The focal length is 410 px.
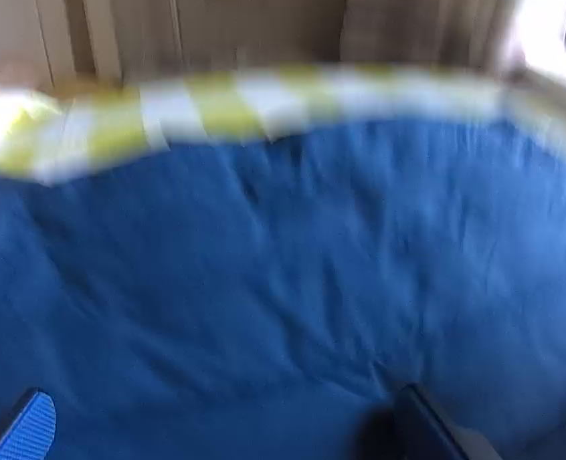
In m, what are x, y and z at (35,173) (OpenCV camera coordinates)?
(-0.214, -0.056, 0.317)

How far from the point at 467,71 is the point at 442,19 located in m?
0.218

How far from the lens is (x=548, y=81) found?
1.853 ft

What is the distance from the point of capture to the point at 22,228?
0.598 feet

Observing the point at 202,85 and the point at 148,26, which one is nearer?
the point at 202,85

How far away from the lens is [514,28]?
552 mm

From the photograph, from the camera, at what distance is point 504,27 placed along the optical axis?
0.555 meters

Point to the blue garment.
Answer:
(227, 271)

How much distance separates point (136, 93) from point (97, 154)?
14.1cm

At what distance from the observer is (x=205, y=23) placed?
3.563ft

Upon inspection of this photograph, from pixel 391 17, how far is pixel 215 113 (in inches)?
28.54

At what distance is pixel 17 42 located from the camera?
35.59 inches

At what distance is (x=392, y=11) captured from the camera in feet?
2.903

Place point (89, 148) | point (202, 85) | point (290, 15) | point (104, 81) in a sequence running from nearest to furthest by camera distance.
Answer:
point (89, 148), point (202, 85), point (104, 81), point (290, 15)

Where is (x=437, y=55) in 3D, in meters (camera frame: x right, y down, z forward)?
(0.343, -0.382, 0.803)

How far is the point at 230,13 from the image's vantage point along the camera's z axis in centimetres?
109.2

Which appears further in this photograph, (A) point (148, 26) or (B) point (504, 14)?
(A) point (148, 26)

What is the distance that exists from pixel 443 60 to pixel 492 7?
0.783 feet
